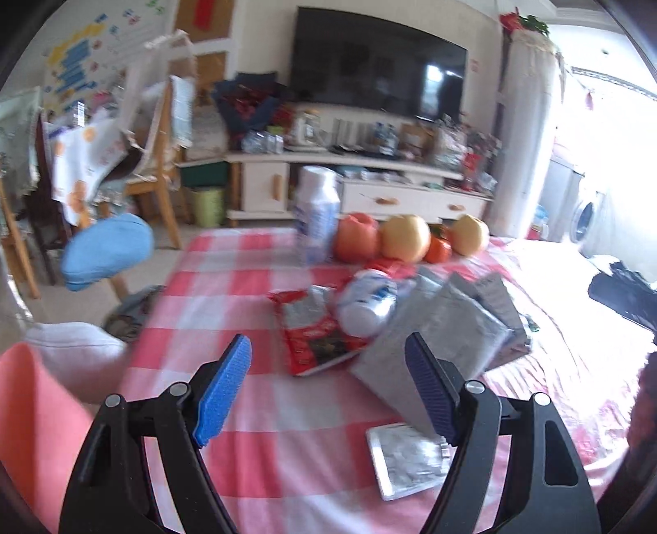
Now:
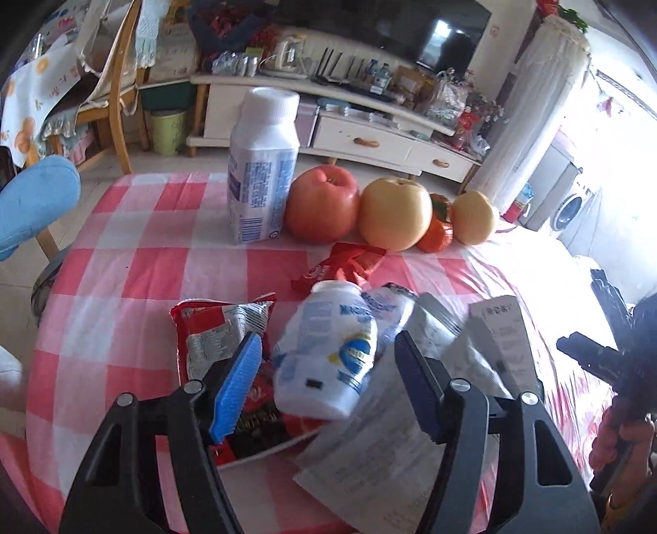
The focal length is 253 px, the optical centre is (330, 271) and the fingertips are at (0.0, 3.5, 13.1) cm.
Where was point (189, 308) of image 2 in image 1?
[282, 293]
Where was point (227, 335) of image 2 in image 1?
[310, 300]
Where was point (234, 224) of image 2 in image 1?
[301, 253]
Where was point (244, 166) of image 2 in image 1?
[308, 212]
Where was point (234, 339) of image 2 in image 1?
[314, 302]
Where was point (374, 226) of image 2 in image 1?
[391, 247]
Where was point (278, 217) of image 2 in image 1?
[330, 246]
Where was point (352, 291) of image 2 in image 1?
[380, 273]
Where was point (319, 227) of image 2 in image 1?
[356, 251]
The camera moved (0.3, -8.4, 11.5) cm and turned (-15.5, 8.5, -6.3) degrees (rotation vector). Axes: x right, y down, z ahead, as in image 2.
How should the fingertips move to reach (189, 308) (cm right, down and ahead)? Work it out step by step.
Same point in image 1: (282, 293)
Lens distortion: significant, but it mostly cancels in the depth
With the camera's turn undone = (282, 293) rotated by (15.5, -8.5, 6.3) degrees = (242, 216)
Shift in y = 216 − 308 = -92 px
Pixels from centre = 216 − 271 = -55 px
Depth = (focal length × move down − pixels from centre × move ahead) ÷ shift = (253 × (-8.4) − (-55) × 11.5) ÷ (-92) = (-2125.2 − (-632.5)) ÷ (-92) = -1492.7 ÷ (-92) = 16.2 cm
Right of the camera ≈ -10.2 cm
Down from the camera ≈ 2.7 cm
Offset = (right, down, depth) − fingertips = (-10.2, 2.7, 16.2) − (0.0, 3.5, 13.1) = (-10.2, -0.8, 3.1) cm
Would the fingertips close on that exact spot? no
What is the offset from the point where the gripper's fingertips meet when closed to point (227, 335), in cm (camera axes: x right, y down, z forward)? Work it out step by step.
Same point in image 1: (310, 300)
Lens distortion: small
With the camera's turn undone = (310, 300) rotated by (15.5, -8.5, 6.3) degrees = (272, 226)
Shift in y = 226 − 335 = -109 px
Pixels from centre = 226 − 271 = -45 px
Depth = (focal length × move down − pixels from centre × move ahead) ÷ shift = (253 × (-8.4) − (-45) × 11.5) ÷ (-109) = (-2125.2 − (-517.5)) ÷ (-109) = -1607.7 ÷ (-109) = 14.7 cm
Right of the camera ≈ -6.6 cm
Down from the camera ≈ 4.0 cm
Offset = (right, down, depth) − fingertips = (-6.6, 4.0, 14.7) − (0.0, 3.5, 13.1) = (-6.6, 0.5, 1.6) cm
Would the fingertips close on that exact spot? no
